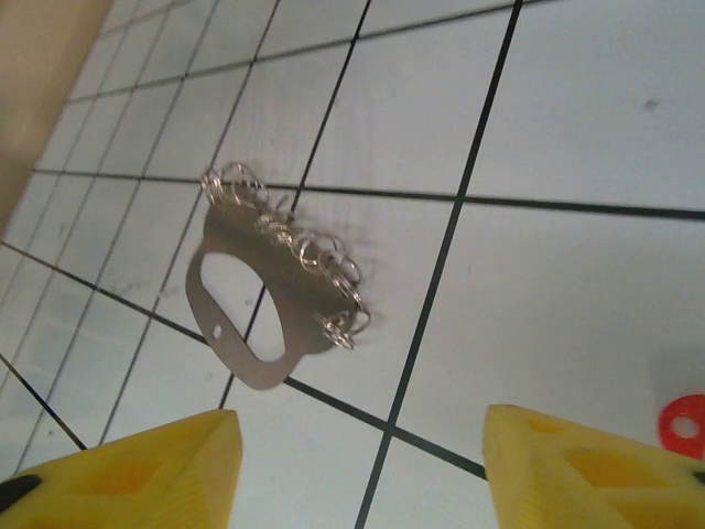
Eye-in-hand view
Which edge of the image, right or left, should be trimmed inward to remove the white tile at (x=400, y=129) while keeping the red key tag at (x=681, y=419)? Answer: left
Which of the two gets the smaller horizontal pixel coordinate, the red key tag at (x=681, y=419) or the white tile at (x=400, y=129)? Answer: the white tile
